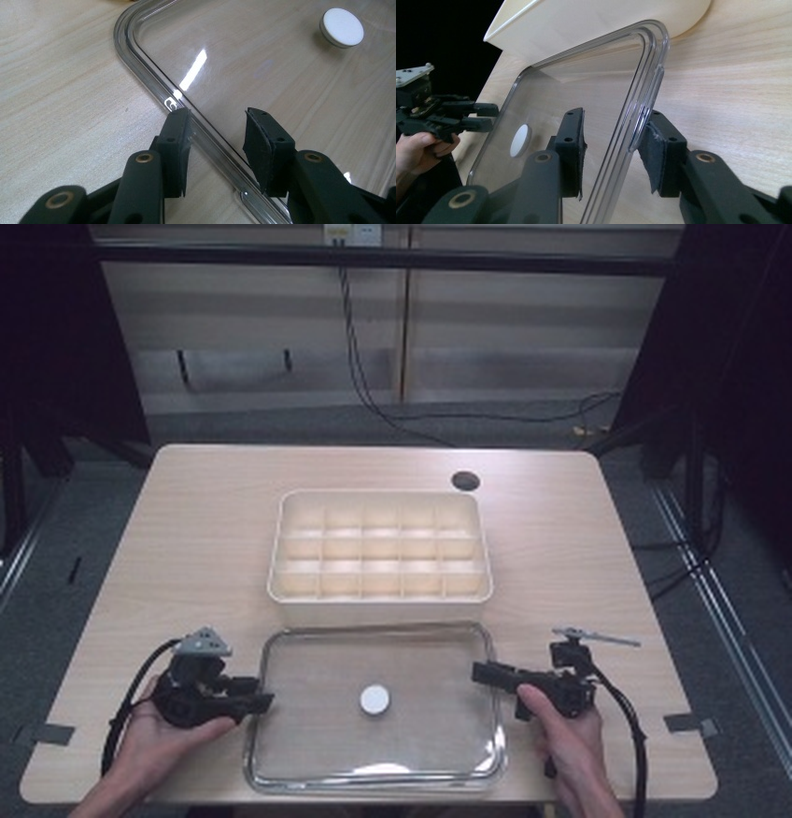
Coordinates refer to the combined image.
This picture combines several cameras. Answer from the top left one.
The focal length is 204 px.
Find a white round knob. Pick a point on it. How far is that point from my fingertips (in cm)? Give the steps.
Where the fingertips would meet: pixel (215, 125), depth ≈ 11.4 cm
White round knob: pixel (342, 27), depth ≈ 16.9 cm
Forward = object depth - fingertip depth = 16.9 - 11.4 = 5.5 cm
Right of the fingertips ≈ 11.1 cm
Down from the fingertips ≈ -7.9 cm
Total distance = √(forward² + right² + down²) = √(5.5² + 11.1² + (-7.9)²) = 14.7 cm
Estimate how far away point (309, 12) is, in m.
0.19
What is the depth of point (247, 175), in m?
0.12
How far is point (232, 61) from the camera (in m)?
0.14
